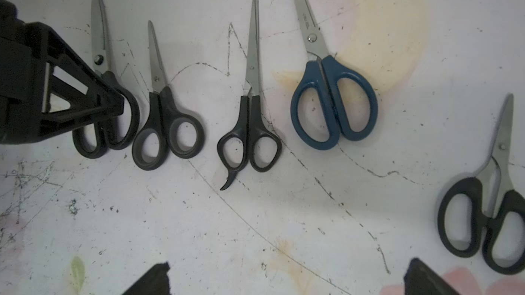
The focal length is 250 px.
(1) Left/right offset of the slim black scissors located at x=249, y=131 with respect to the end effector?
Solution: 31 millimetres to the left
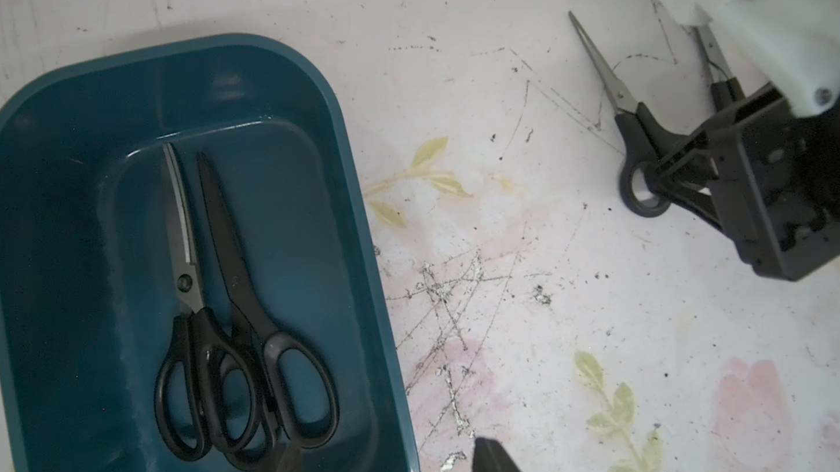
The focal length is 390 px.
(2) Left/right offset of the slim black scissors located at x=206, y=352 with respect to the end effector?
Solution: 105 millimetres to the left
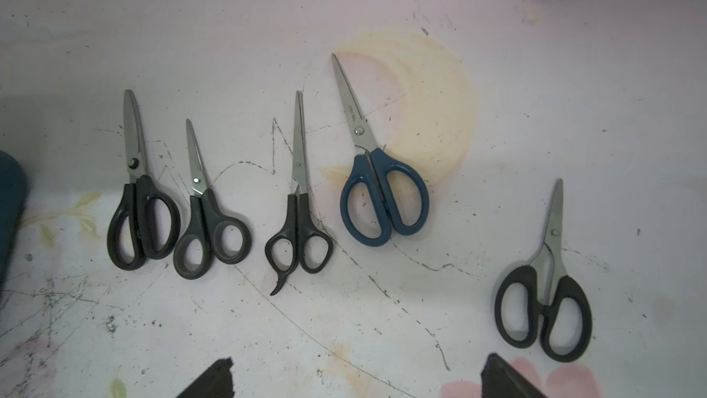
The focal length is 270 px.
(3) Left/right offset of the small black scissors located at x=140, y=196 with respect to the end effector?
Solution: 190 millimetres to the left
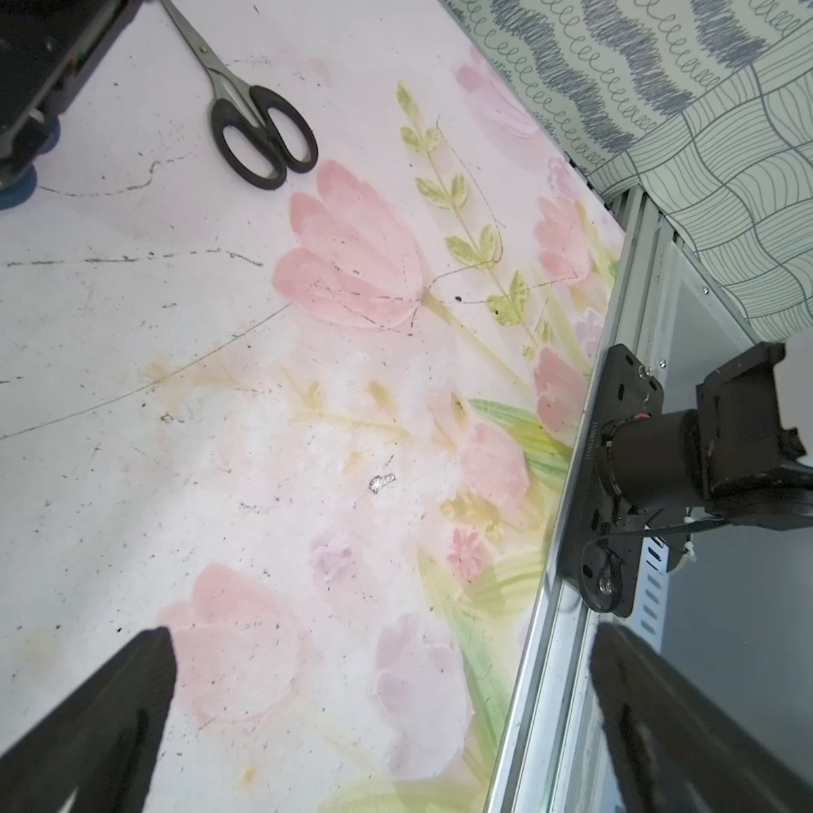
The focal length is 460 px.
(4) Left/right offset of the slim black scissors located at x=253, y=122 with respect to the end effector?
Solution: 72 millimetres to the left
